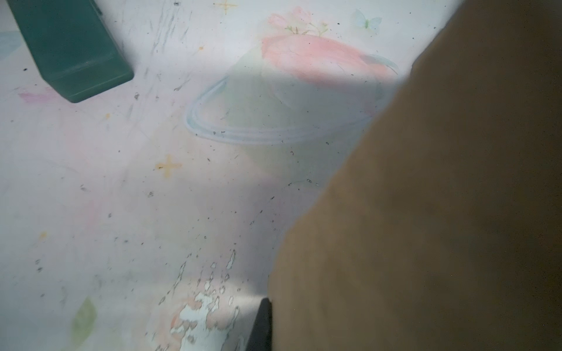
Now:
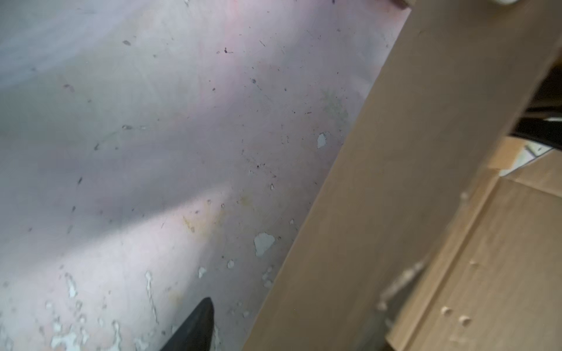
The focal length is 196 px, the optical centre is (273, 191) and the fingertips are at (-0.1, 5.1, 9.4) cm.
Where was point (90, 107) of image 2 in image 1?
[296, 164]
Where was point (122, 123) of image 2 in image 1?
[307, 178]
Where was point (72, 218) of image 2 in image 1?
[257, 216]
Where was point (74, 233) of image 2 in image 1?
[253, 226]
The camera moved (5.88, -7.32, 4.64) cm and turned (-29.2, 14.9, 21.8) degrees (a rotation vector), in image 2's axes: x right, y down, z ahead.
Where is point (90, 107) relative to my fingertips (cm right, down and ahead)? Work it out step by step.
Same point in image 1: (296, 164)
Lens distortion: small
Without the rotation = (296, 164) rotated by (29.2, -14.9, -21.8) degrees = (207, 46)
Parallax in x = 207 - 90 = 117 px
Pixels from centre = 207 - 273 = -66 px
Depth = (focal length * move right - pixels from centre * move ahead) / parallax = (196 * 5.88 - (-66) * 4.64) / 117 = (1152.48 - (-306.24)) / 117 = 1458.72 / 117 = 12.5 cm
Right of the camera ≈ -11.6 cm
Down from the camera ≈ -5.1 cm
From the fingertips = (right, down, depth) - fingertips = (-11.6, -5.1, 12.5) - (-0.1, 5.1, 9.4) = (-11.5, -10.2, 3.1) cm
If I closed now, would that point be between the fingertips? no
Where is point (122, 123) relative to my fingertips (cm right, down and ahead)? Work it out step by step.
Same point in image 1: (307, 178)
Lens distortion: small
Without the rotation = (307, 178) rotated by (29.2, -14.9, -21.8) degrees = (227, 62)
Parallax in x = 227 - 122 = 105 px
Pixels from centre = 227 - 273 = -46 px
Depth = (focal length * move right - pixels from centre * move ahead) / parallax = (196 * 5.88 - (-46) * 4.64) / 105 = (1152.48 - (-213.44)) / 105 = 1365.92 / 105 = 13.0 cm
Right of the camera ≈ -10.0 cm
Down from the camera ≈ -4.3 cm
From the fingertips = (right, down, depth) - fingertips = (-10.0, -4.3, 13.0) - (-0.1, 5.1, 9.4) = (-9.9, -9.4, 3.6) cm
If I closed now, would that point be between the fingertips? no
